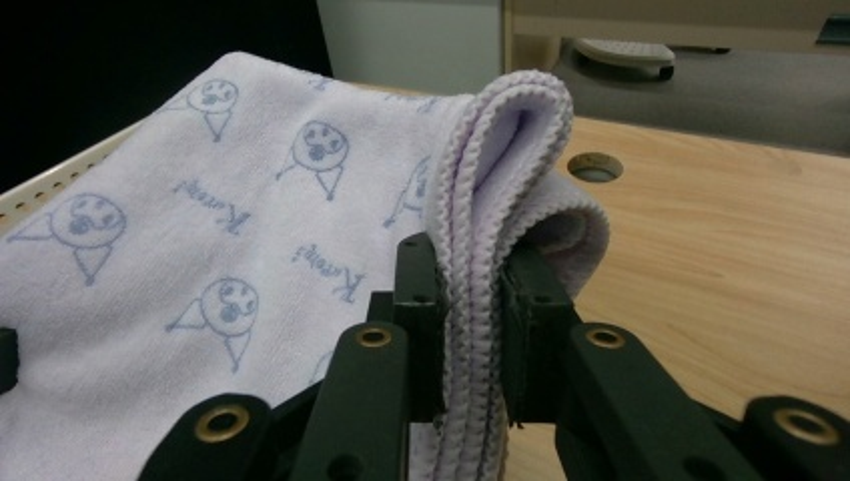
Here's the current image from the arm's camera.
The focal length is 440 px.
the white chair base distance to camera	1.64 meters.
